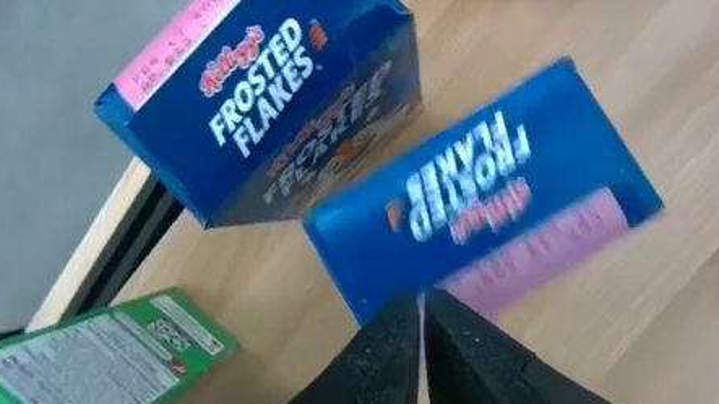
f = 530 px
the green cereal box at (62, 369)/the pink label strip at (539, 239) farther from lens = green cereal box
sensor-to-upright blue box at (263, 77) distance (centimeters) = 12.0
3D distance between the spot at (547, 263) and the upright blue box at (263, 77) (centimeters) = 7.4
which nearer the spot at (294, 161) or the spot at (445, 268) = spot at (445, 268)
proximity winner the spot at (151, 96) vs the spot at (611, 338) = spot at (151, 96)
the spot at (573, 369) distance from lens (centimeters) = 23.0
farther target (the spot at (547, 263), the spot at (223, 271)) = spot at (223, 271)
